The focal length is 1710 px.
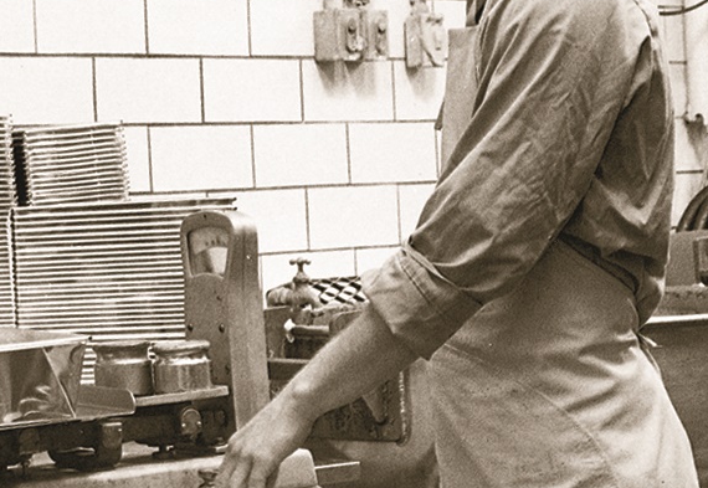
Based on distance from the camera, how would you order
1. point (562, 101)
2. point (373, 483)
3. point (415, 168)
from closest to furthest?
point (562, 101), point (373, 483), point (415, 168)

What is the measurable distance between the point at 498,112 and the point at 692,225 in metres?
3.28

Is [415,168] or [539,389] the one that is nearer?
[539,389]

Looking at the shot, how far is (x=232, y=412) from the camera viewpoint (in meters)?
2.38

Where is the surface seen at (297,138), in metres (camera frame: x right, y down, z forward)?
(-0.16, -0.29, 4.69)

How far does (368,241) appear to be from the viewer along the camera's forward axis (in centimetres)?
486

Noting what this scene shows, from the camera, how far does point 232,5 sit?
456cm

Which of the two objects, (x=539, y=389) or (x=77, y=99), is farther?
(x=77, y=99)

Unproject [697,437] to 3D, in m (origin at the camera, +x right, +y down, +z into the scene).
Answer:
(0.63, 0.36, 3.23)

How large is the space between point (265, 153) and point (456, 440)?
2617mm

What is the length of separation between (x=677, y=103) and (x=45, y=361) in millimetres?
3795

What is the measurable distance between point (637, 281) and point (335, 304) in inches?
60.7

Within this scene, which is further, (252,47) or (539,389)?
(252,47)

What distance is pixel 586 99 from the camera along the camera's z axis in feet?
6.27

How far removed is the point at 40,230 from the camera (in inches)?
129

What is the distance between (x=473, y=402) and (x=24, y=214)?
59.5 inches

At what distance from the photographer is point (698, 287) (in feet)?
13.8

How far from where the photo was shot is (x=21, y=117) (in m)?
4.13

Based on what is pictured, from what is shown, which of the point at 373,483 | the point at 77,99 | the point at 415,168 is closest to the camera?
the point at 373,483

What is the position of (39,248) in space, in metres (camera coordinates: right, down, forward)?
(-0.61, 0.01, 3.28)

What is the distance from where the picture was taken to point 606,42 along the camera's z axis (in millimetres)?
1923

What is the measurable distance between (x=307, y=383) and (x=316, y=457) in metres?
1.45

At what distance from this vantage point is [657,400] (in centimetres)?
204
